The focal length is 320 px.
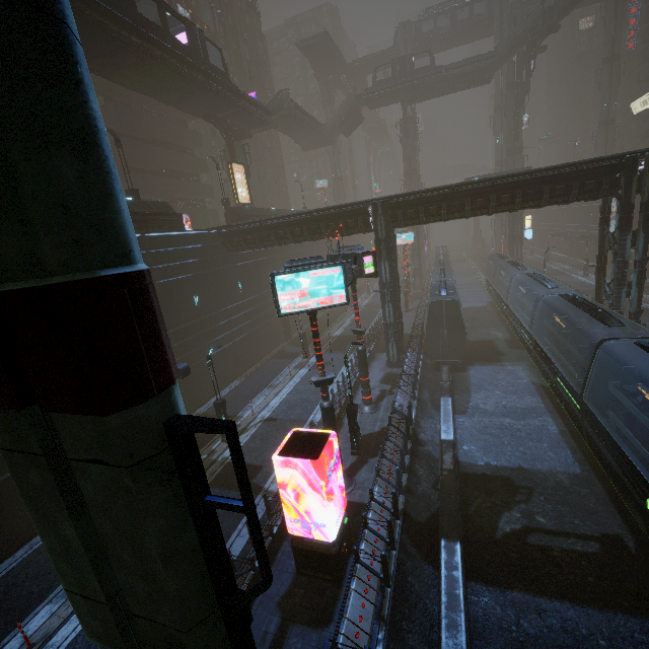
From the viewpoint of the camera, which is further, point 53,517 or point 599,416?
point 599,416

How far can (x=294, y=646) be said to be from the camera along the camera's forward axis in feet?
28.2

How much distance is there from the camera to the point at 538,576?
10.4m

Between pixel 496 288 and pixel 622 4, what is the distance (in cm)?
5365

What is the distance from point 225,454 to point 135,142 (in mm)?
31041

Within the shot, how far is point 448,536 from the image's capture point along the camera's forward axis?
1133cm

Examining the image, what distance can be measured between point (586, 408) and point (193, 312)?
74.3 ft

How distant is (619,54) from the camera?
50844mm

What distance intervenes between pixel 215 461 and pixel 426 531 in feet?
34.5

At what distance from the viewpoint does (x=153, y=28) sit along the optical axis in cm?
2134

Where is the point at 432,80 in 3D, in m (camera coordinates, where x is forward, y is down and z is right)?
(46.31, -34.81, 15.41)

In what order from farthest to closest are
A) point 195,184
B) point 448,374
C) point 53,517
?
point 195,184 > point 448,374 > point 53,517

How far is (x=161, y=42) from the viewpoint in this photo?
70.1ft

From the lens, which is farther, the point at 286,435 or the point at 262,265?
the point at 262,265

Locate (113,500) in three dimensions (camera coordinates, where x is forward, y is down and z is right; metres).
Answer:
(3.02, 1.64, -1.97)

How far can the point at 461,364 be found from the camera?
26031mm

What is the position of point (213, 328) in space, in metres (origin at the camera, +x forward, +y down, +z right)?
(24.50, 0.27, -8.38)

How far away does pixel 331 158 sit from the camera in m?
69.1

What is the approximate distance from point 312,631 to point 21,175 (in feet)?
38.3

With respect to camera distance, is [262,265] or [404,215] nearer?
[404,215]

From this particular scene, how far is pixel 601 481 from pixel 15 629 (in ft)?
70.9

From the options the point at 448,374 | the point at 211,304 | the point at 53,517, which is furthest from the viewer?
the point at 211,304

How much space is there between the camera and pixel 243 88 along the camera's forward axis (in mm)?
48781
